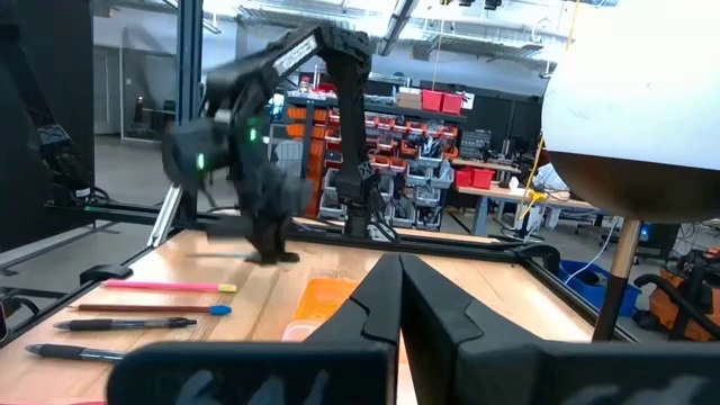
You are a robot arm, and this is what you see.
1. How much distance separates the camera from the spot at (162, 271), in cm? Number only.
54.2
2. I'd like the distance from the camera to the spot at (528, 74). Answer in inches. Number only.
166.1
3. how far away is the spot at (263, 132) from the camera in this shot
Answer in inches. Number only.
19.2
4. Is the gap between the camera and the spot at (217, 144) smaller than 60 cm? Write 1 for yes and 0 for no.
1
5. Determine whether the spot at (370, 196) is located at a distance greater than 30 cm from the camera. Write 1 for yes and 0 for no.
1
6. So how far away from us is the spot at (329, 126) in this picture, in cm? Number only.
253.4
